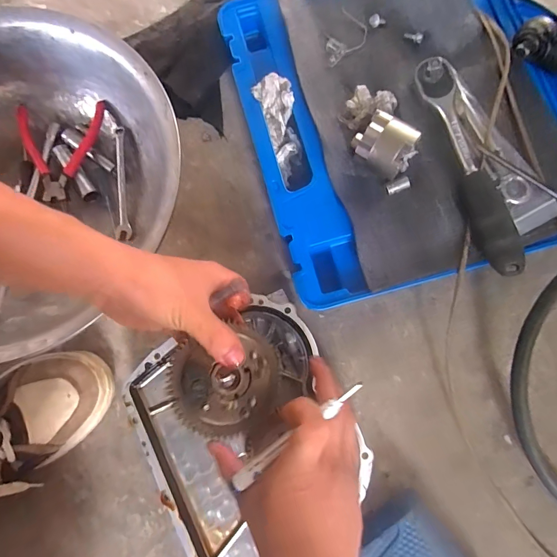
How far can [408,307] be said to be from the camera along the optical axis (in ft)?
1.398

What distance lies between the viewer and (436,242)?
38.8 cm

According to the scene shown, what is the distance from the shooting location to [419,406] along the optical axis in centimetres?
40.2

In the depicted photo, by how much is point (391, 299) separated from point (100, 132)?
0.418 metres

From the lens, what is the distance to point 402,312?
0.426m

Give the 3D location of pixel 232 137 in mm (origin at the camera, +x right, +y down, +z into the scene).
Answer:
(-59, -183, 481)

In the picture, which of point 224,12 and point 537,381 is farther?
point 224,12

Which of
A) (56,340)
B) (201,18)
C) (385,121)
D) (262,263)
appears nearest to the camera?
(56,340)

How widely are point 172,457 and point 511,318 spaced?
15.69 inches

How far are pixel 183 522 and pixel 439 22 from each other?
2.023 feet

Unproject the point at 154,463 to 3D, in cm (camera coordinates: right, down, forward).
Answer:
(-12.4, 18.6, 37.1)

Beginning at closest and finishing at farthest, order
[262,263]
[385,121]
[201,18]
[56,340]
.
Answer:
[56,340] → [385,121] → [262,263] → [201,18]

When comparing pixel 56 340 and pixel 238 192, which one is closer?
pixel 56 340

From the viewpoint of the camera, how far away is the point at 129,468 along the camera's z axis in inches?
15.96

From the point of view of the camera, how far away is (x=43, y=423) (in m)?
0.365

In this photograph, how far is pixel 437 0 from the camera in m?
0.438

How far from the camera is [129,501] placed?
400mm

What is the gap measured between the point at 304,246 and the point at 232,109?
0.221 meters

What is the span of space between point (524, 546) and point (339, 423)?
0.943ft

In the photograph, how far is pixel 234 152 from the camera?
479 millimetres

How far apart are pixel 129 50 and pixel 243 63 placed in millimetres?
131

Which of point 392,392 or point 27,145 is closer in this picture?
point 392,392

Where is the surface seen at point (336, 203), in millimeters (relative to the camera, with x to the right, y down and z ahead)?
(64, -82, 405)
